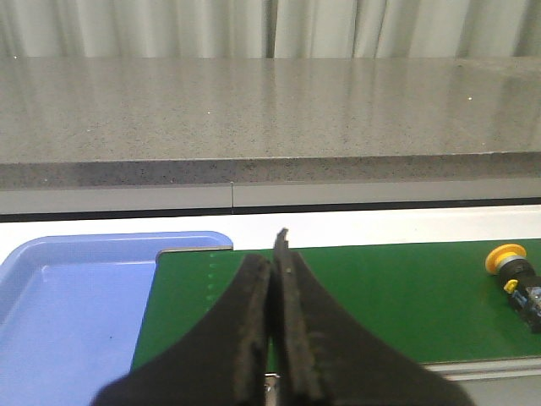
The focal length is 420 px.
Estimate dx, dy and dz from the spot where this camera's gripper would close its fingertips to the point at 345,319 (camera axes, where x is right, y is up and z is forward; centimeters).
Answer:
(1.4, 0.9, -4.0)

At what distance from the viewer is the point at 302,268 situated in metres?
0.098

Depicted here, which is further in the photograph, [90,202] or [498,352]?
[90,202]

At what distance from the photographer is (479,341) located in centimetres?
33.2

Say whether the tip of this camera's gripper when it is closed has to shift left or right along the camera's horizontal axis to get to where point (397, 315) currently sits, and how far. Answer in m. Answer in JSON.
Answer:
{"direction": "right", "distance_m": 0.108}

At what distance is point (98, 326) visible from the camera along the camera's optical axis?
42.7cm

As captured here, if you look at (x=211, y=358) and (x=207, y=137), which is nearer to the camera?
(x=211, y=358)

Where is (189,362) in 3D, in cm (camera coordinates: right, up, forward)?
(-1.2, -2.6, 6.1)

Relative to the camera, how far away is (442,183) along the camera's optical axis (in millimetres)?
621

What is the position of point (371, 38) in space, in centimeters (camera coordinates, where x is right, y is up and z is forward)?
(26.7, 39.2, 111.5)

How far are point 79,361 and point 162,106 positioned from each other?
0.477m

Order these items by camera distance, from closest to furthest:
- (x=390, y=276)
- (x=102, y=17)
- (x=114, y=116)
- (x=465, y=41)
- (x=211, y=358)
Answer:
(x=211, y=358) < (x=390, y=276) < (x=114, y=116) < (x=102, y=17) < (x=465, y=41)

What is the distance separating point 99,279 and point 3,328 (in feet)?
0.331

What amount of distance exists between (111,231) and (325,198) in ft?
0.999

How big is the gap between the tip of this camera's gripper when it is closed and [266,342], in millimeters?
40

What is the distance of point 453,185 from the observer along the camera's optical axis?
62.5 cm

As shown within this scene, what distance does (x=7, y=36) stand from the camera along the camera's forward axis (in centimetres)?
104.3

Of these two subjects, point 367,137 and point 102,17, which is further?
point 102,17

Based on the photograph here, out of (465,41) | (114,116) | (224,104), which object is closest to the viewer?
(114,116)

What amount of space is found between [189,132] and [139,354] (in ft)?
1.287

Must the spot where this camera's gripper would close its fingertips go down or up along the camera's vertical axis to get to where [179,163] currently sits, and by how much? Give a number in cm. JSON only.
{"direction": "up", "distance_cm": 6.3}

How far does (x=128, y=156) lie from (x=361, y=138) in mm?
343

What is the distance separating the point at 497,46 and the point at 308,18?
54.8 centimetres

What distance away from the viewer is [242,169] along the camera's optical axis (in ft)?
1.903

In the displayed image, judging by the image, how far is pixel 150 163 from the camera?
56.2 cm

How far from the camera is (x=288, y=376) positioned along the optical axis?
0.230ft

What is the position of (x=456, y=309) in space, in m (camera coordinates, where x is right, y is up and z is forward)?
(0.159, -0.106, 0.360)
